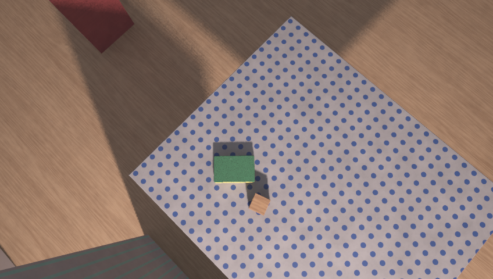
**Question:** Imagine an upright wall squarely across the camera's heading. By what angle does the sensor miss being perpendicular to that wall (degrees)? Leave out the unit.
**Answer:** 12

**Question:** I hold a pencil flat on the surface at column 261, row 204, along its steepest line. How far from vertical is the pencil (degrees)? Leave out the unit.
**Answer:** 90

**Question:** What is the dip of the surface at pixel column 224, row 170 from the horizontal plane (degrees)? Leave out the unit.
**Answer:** 0

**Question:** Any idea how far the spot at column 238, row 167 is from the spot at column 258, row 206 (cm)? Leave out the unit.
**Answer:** 11

